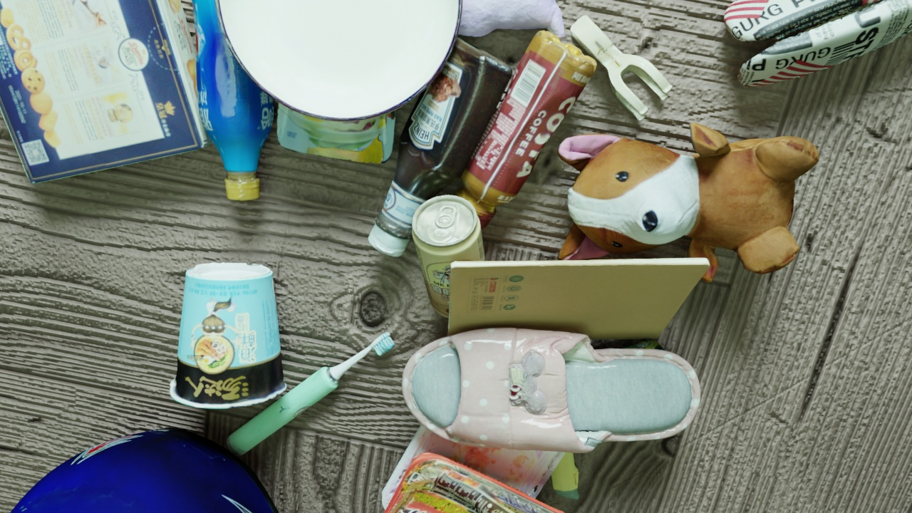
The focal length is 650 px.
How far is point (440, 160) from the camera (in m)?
0.552
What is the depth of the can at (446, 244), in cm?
58.3
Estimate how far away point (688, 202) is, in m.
0.487
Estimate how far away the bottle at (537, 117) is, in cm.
56.6
